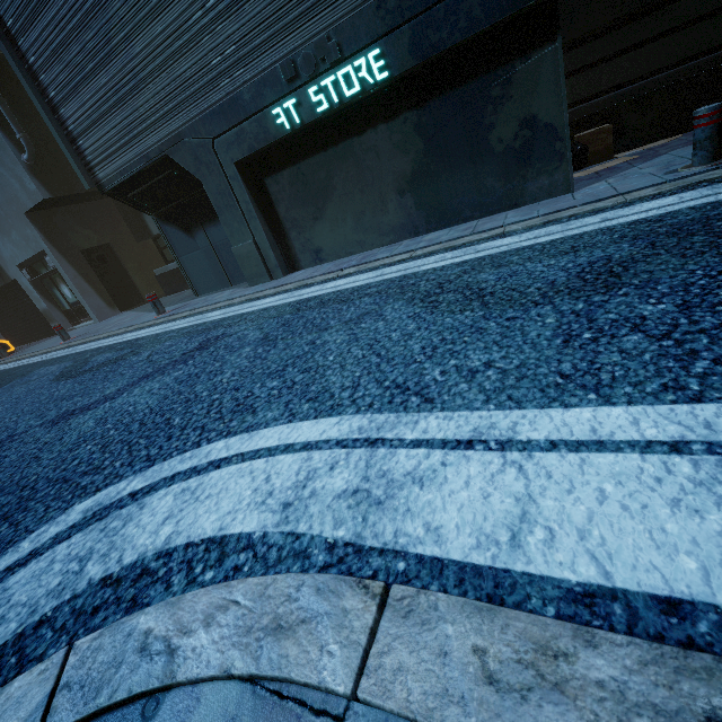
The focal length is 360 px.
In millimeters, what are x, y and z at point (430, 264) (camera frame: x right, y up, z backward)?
(844, 1173, -4391)

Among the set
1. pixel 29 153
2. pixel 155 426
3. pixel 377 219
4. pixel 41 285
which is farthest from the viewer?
pixel 41 285

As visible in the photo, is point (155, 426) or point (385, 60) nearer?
point (155, 426)

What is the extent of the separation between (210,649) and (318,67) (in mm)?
6568

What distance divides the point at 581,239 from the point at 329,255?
182 inches

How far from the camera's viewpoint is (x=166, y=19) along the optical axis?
5.67 m

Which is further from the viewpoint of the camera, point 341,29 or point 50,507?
point 341,29

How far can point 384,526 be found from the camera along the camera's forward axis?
131 centimetres

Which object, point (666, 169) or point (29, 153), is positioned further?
point (29, 153)

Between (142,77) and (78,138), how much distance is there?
8.00ft

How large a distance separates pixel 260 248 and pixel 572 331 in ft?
21.4

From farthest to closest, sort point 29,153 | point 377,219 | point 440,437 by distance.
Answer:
point 29,153 → point 377,219 → point 440,437

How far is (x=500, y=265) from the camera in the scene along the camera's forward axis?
344cm

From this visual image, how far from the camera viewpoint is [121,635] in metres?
1.23

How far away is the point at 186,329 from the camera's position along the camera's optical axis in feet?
20.1

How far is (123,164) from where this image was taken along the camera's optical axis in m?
7.44

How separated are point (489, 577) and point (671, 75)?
28.5 ft

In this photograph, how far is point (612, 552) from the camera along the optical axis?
3.25 ft

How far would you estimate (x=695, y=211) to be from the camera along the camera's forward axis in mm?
2953

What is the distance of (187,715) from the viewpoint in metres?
0.97

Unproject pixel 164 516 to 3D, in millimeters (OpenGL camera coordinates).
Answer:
(-971, -765, -1780)

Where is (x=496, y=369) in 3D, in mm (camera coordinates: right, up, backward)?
(723, -45, -1919)

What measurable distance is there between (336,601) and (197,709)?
0.44 metres
